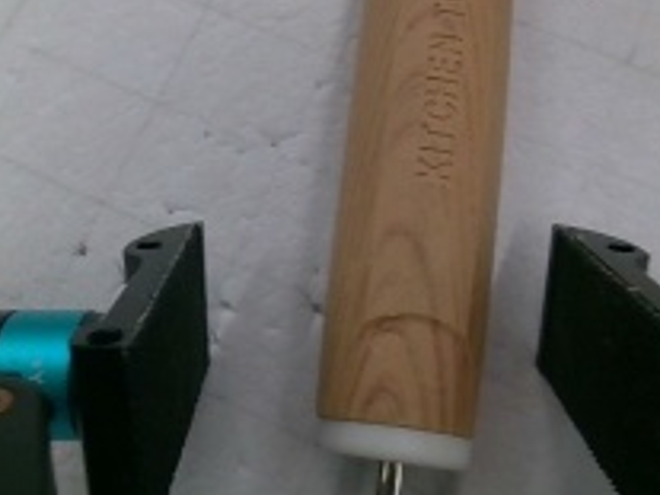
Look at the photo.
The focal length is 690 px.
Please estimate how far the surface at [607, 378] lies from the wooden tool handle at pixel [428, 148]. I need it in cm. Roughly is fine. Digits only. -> 4
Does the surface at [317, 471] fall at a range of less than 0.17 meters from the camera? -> yes
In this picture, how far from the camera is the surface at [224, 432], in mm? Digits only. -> 105
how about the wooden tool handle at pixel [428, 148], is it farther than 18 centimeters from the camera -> no
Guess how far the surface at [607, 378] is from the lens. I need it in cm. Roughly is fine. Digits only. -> 8
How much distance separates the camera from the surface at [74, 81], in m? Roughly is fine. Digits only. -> 0.12
